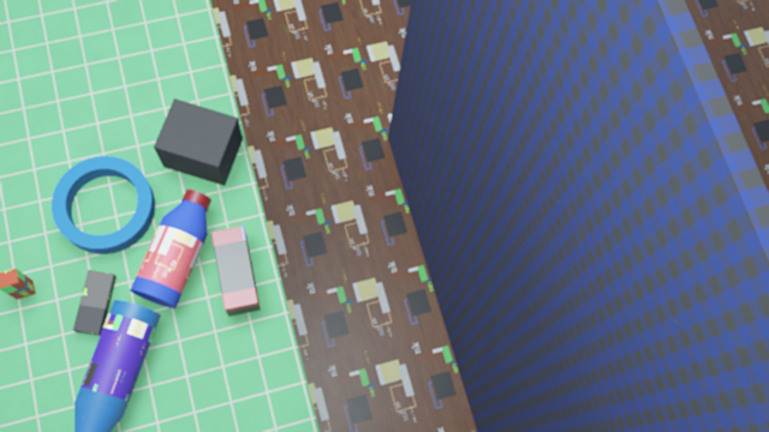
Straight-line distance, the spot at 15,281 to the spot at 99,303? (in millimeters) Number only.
85

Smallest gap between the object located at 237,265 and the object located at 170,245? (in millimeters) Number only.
6

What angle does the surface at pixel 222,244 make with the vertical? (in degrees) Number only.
90

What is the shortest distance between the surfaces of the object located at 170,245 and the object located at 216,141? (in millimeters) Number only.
25

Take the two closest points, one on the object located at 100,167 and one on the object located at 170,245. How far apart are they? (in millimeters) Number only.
17

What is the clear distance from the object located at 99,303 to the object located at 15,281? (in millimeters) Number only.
51

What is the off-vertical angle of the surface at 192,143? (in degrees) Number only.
90

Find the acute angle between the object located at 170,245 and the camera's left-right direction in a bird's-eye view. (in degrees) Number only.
71

